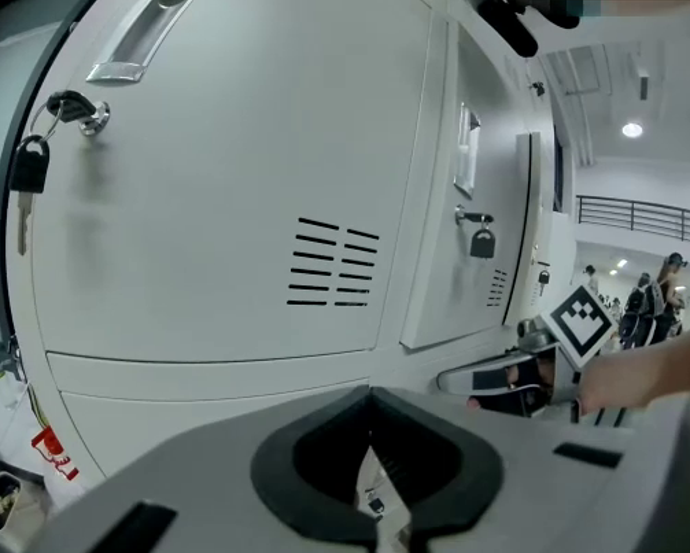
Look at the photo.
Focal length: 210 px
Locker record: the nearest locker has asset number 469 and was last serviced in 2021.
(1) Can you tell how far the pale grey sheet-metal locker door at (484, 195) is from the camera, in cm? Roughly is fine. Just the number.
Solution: 21
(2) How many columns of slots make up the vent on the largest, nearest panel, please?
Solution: Two columns
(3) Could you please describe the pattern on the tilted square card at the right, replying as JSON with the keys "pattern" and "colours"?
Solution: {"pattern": "blocky, pixel-like square marker", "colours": ["black", "white"]}
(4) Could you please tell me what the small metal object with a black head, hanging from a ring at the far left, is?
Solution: A key
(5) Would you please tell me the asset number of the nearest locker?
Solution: The nearest locker's asset number is 469.
